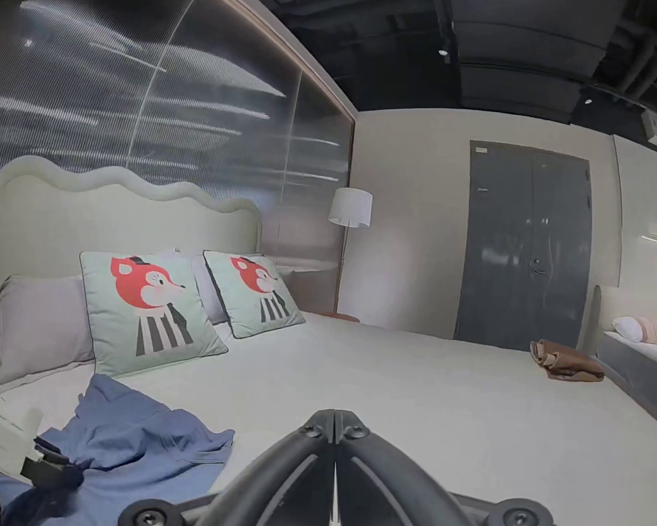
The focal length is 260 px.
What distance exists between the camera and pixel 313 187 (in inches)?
96.15

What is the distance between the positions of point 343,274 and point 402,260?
712mm

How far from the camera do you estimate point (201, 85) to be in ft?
4.001

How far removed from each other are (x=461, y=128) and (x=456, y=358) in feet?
9.012

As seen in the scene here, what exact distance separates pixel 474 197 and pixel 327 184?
5.093 ft

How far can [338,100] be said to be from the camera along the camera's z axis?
2658 millimetres

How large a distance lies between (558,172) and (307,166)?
266.5cm

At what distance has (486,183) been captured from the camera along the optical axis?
96.37 inches

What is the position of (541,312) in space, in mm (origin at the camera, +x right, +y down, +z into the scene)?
(2215, 447, 2139)

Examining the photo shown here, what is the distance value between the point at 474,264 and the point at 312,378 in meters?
2.426

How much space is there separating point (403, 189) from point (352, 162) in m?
0.724

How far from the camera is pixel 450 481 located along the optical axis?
11.10 inches

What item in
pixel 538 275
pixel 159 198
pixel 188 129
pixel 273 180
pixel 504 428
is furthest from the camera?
pixel 538 275

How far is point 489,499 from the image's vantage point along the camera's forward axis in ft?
0.750

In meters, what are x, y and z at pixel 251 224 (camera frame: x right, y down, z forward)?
(-0.488, -0.250, 1.640)

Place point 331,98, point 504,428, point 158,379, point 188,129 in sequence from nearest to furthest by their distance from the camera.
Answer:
point 504,428 → point 158,379 → point 188,129 → point 331,98

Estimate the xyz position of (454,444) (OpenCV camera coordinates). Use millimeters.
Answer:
(237, 335, 381)

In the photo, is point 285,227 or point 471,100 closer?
point 285,227

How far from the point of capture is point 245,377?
0.623 metres

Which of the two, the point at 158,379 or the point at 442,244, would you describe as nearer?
the point at 158,379

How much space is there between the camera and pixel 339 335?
1.104 metres

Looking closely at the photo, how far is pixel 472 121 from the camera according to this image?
249.4 centimetres

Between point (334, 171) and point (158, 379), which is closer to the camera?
point (158, 379)
